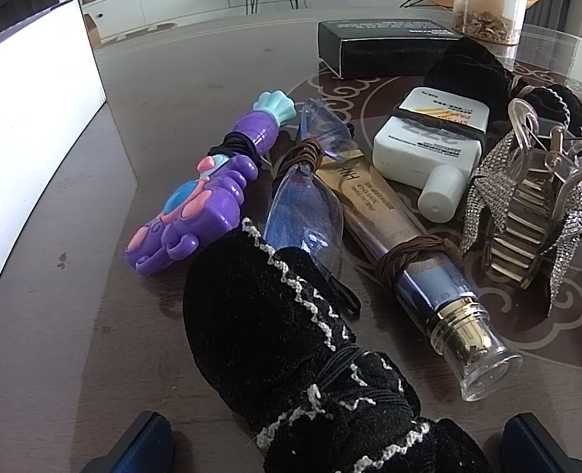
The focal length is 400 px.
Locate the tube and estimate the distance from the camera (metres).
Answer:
(432, 287), 0.117 metres

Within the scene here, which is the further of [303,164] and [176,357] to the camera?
[303,164]

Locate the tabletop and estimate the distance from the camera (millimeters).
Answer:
[56,373], 130 millimeters

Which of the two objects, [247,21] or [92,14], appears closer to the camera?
[247,21]

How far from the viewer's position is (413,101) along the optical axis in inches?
8.34

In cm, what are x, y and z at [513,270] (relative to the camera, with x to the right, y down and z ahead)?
(8.6, 1.1, 13.7)

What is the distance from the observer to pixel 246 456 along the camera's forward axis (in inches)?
4.11

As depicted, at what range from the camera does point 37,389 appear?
0.412ft

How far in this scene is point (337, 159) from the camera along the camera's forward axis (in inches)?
7.26

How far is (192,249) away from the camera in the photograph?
5.04 inches

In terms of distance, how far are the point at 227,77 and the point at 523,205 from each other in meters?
0.251

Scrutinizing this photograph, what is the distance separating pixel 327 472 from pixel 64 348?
12.5 cm

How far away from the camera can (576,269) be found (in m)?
0.141

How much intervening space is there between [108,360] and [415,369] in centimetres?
11.1

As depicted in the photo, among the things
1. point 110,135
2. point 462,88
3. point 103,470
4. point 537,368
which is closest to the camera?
point 103,470

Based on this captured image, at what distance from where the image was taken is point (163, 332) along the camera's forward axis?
0.139 m

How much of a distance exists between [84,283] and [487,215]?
17.4cm

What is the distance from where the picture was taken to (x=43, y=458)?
4.16 inches

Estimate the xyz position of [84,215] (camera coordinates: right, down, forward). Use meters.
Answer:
(-0.113, -0.015, 0.196)
